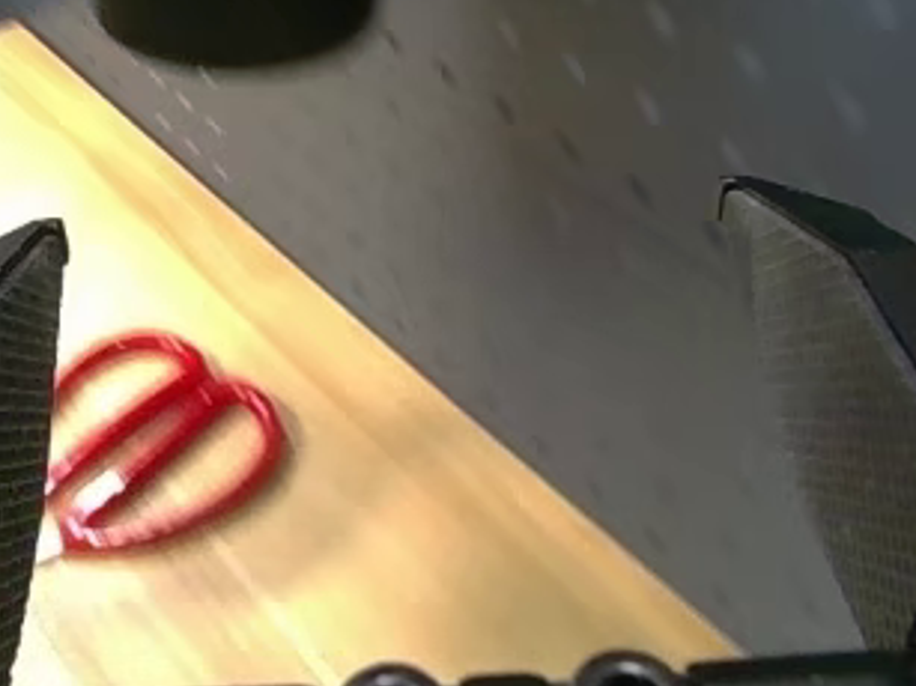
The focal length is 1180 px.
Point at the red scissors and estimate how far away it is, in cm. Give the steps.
Pixel: (85, 487)
Endpoints: (76, 444), (275, 467)
Size in the image = √((275 - 76)² + (467 - 444)²) = 200 px
Actual size ≈ 6.6 cm
Distance from the camera = focal length × actual size / size in the image = 1180 × 6.6 / 200 = 38.9 cm
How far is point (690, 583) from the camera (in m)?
0.34
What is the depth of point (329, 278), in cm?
43.8
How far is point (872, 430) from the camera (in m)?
0.09
